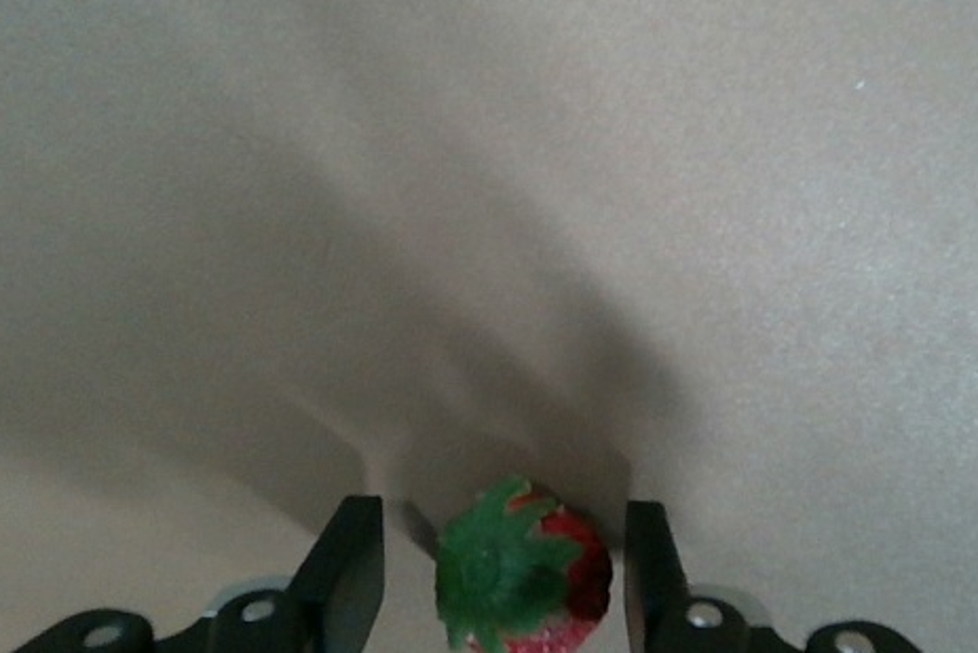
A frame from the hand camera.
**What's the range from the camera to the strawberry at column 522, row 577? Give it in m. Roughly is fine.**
0.14 m.

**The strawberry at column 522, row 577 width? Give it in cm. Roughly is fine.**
3 cm.

